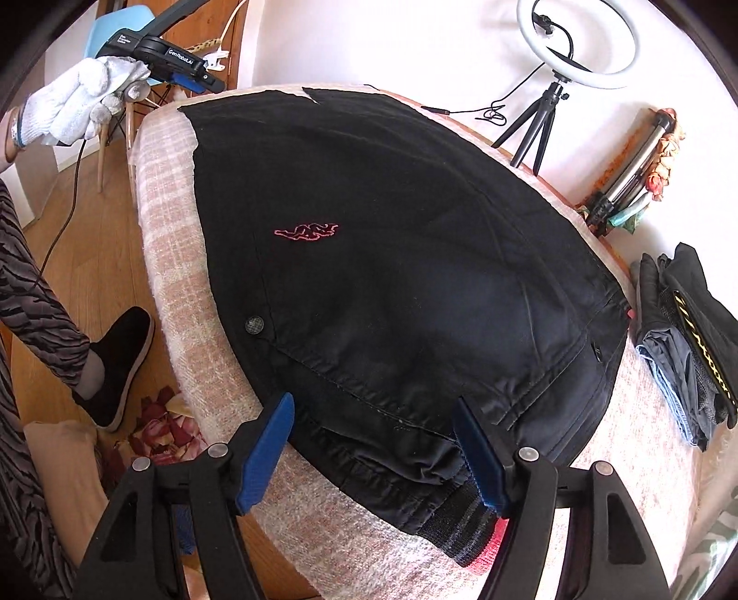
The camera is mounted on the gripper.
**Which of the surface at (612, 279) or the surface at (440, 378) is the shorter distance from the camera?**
the surface at (440, 378)

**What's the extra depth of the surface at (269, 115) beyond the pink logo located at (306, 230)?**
11.9cm

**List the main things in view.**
Black garment, pinkish bed cover, ring light, tripod, folded clothes, gloved hand, black shoe, grippers

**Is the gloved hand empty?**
No, it holds a black device.

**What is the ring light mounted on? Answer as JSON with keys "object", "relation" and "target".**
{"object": "ring light", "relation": "on", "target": "black tripod"}

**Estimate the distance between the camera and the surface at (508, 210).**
28.0cm

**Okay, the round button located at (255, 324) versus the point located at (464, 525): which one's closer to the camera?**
the point located at (464, 525)

